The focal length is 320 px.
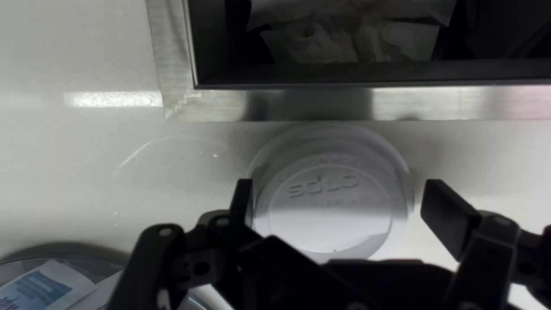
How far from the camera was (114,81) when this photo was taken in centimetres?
15.5

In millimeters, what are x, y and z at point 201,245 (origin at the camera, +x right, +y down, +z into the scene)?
(-27, 31, 111)

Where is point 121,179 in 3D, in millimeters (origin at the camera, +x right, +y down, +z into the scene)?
(-87, 13, 176)

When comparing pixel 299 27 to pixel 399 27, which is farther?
pixel 299 27

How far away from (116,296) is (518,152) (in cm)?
18.0

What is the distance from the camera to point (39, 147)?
6.75 inches

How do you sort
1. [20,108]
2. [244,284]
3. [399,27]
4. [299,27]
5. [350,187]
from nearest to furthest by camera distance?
[244,284] → [350,187] → [20,108] → [399,27] → [299,27]

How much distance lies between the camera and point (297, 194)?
0.478 ft

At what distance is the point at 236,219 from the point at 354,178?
57mm

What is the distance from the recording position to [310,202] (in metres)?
0.147

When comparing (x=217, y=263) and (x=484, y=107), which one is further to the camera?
(x=484, y=107)

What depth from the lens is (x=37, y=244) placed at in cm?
19.8

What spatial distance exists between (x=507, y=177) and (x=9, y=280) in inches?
10.66

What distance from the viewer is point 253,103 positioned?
6.04 inches

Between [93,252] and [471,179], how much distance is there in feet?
0.733

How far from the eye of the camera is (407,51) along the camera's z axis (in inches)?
11.94

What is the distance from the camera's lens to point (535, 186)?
16.2 centimetres

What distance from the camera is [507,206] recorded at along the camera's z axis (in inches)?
6.61

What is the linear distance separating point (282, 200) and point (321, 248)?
0.109 feet

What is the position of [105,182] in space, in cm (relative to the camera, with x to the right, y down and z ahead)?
(-9.7, 1.5, 17.8)

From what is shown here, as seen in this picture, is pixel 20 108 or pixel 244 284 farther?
pixel 20 108

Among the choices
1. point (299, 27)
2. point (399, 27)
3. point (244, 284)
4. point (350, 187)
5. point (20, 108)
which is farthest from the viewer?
point (299, 27)

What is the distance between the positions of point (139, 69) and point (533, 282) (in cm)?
18.5
